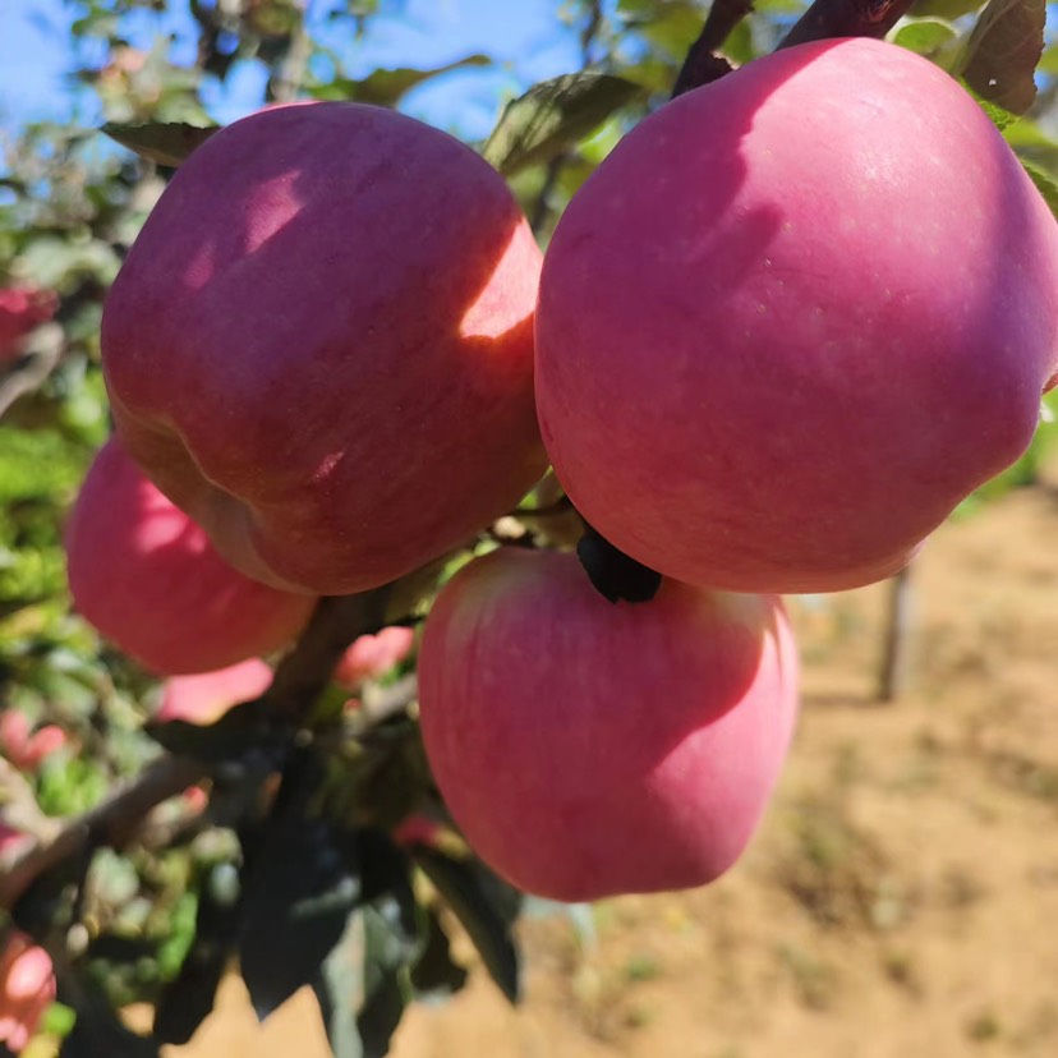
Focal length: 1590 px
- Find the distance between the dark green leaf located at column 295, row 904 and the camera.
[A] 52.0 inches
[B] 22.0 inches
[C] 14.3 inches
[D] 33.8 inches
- [C]
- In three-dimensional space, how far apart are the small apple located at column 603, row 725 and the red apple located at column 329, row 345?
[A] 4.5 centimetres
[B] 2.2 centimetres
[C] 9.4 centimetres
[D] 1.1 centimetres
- [C]
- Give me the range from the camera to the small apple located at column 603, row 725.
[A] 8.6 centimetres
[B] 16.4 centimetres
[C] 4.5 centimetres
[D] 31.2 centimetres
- [D]
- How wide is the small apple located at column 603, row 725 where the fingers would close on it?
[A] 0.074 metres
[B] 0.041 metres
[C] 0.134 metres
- [A]
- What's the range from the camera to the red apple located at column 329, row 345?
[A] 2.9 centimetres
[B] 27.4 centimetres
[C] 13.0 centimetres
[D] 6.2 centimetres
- [B]
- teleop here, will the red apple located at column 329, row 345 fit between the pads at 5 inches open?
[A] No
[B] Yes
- [B]
